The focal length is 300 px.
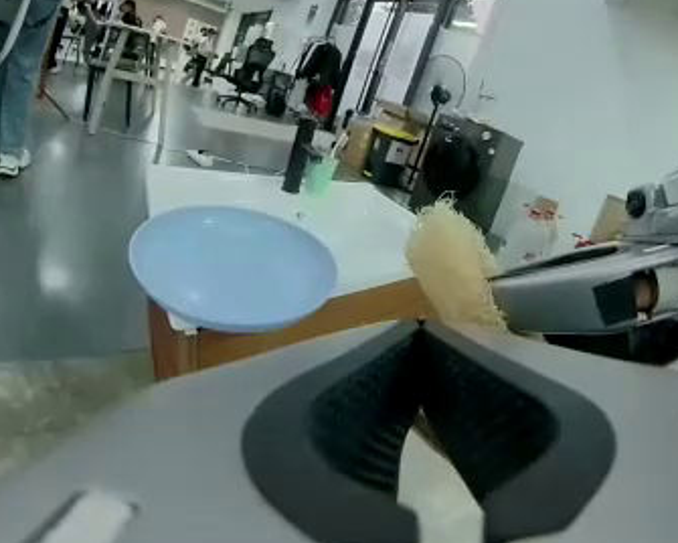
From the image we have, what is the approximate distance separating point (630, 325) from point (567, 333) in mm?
29

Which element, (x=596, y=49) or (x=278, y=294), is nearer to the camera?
(x=278, y=294)

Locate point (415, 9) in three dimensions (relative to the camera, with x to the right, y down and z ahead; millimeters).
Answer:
(844, -3346, 2886)

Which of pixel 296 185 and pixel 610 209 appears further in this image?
pixel 610 209

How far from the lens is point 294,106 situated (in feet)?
13.959

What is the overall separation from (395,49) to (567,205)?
9.998ft

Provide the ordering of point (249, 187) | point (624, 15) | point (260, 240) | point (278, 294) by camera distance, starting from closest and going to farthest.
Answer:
point (278, 294), point (260, 240), point (249, 187), point (624, 15)

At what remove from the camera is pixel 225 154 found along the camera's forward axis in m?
2.185

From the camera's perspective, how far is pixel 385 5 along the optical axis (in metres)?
3.218

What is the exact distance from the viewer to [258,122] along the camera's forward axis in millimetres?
3385

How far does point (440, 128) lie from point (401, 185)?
0.863m

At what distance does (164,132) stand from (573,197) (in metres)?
3.186

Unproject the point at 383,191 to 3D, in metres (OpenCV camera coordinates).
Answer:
(0.379, -0.694, 2.614)

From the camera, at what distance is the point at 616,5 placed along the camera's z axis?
108.4 centimetres

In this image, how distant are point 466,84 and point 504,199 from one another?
124.0 centimetres

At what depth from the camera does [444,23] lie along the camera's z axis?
8.649 feet

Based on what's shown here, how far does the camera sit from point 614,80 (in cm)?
133.3

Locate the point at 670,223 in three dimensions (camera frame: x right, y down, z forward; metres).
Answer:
(0.164, -0.010, 0.098)

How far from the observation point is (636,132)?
1.336m

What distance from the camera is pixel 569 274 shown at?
0.361 feet

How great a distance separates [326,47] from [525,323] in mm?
4713

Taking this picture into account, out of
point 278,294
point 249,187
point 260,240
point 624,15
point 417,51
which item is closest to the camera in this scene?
point 278,294

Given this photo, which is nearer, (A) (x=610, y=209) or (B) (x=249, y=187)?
(B) (x=249, y=187)
